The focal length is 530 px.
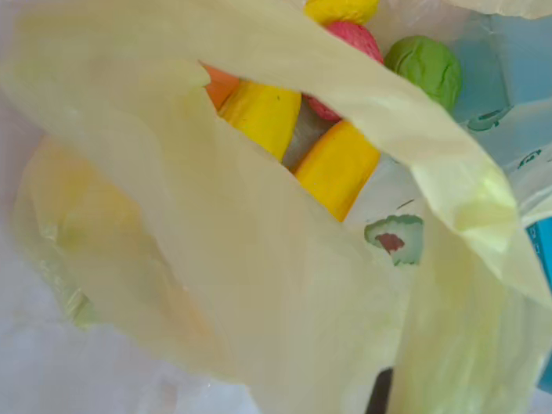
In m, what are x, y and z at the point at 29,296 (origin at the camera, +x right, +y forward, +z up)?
(-0.125, 0.335, -0.039)

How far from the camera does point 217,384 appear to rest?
0.357 meters

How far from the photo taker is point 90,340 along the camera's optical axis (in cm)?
34.0

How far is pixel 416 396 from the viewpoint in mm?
79

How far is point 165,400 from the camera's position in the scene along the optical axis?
0.347m

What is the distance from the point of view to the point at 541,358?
0.257 feet

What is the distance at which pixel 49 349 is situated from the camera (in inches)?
13.14

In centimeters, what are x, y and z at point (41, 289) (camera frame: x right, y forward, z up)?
(-12.0, 33.8, -3.7)

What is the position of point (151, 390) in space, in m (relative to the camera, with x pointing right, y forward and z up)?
(-0.063, 0.345, -0.091)

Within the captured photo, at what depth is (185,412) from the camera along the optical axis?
1.146ft

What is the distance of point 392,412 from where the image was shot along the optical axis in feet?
0.268

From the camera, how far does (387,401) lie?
9.2 cm
